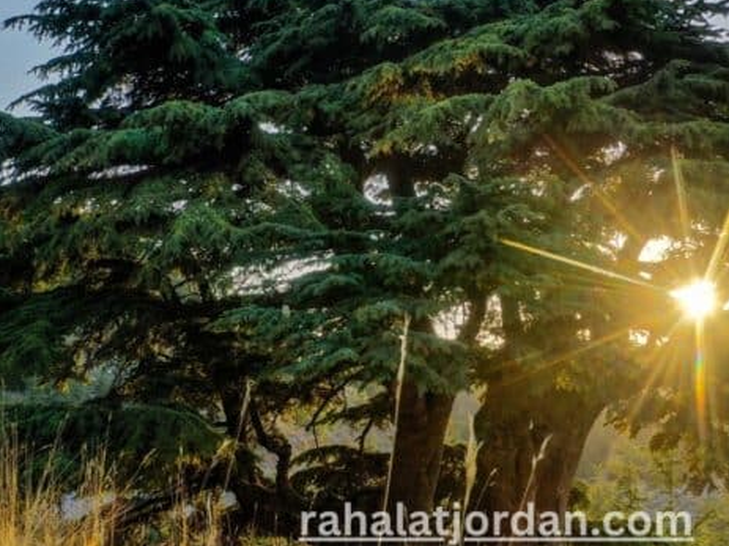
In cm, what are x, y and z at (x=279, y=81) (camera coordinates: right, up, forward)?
(-110, 256, 908)

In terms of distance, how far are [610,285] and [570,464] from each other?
323 centimetres

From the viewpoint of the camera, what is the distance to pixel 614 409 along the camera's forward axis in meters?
6.40

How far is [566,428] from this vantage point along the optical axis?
301 inches

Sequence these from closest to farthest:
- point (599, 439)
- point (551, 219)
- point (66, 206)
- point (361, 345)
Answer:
1. point (361, 345)
2. point (551, 219)
3. point (66, 206)
4. point (599, 439)

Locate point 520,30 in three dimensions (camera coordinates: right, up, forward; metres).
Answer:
(1.56, 2.43, 6.51)

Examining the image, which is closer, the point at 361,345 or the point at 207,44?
the point at 361,345

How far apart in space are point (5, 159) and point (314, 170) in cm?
325

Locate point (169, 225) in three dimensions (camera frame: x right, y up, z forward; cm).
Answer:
(-174, 43, 637)

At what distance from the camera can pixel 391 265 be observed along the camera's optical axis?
5.13 m

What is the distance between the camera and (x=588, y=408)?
23.8ft

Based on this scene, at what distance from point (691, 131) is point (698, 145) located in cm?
23

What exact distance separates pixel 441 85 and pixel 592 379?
12.7ft

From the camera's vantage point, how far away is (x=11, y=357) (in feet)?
20.6

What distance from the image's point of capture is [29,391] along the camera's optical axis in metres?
7.96

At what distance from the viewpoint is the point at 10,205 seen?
24.4 ft

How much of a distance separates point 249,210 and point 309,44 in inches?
108

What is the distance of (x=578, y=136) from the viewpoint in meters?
6.67

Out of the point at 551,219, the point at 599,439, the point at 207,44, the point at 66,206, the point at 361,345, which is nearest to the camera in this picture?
the point at 361,345

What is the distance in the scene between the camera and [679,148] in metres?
6.13

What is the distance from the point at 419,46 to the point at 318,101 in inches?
57.9

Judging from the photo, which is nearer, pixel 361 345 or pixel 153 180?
pixel 361 345
